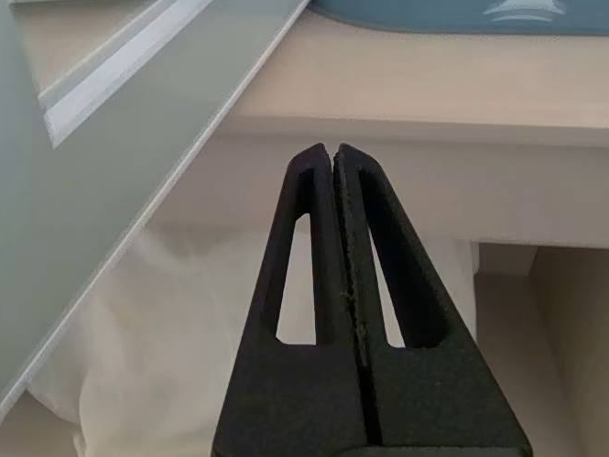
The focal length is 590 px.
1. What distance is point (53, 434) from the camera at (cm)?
72.2 cm
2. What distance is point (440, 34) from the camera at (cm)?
43.3 cm
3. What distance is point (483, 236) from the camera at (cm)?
41.5 cm
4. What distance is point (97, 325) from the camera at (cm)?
64.9 cm
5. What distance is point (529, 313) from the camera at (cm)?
86.1 cm
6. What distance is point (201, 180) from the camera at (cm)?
39.0 cm
